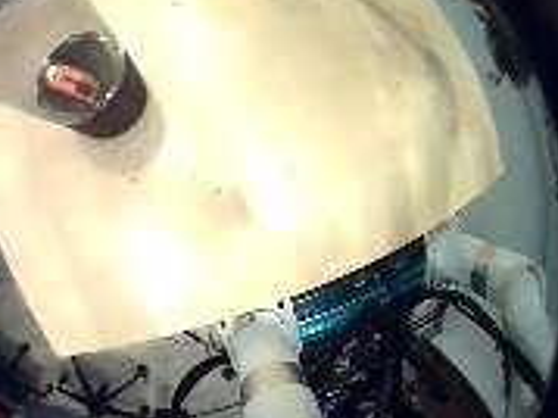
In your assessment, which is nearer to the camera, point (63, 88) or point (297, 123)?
point (63, 88)

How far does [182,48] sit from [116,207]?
0.812ft

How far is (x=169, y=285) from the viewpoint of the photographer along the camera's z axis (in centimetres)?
29.8

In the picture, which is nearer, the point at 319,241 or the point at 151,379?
the point at 319,241

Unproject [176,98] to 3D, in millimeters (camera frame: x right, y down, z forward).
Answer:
(-121, -154, 284)

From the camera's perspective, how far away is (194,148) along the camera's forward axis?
11.66 inches

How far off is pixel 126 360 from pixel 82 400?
396mm

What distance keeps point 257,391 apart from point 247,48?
44.7 cm

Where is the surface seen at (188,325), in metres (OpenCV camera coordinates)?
(-0.125, 0.181, 0.314)

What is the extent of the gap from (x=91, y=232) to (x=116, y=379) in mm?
1341

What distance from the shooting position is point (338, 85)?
359mm

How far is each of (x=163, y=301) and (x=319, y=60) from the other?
1.412 ft

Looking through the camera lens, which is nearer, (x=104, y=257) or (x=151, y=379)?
(x=104, y=257)

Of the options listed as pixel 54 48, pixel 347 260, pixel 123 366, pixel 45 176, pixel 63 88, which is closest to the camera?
pixel 54 48

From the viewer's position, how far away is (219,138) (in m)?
0.31

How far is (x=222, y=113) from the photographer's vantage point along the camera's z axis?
1.003 feet

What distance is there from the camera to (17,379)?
0.61 meters

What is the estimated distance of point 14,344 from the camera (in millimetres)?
632

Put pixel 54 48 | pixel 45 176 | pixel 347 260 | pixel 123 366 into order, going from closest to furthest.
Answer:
1. pixel 54 48
2. pixel 45 176
3. pixel 347 260
4. pixel 123 366

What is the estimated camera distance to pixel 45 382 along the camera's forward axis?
0.72 meters

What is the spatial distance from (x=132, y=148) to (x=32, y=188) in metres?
0.18

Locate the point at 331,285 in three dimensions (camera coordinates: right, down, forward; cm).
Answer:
(10.3, 13.3, 44.4)

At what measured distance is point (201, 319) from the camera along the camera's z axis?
1.046 feet
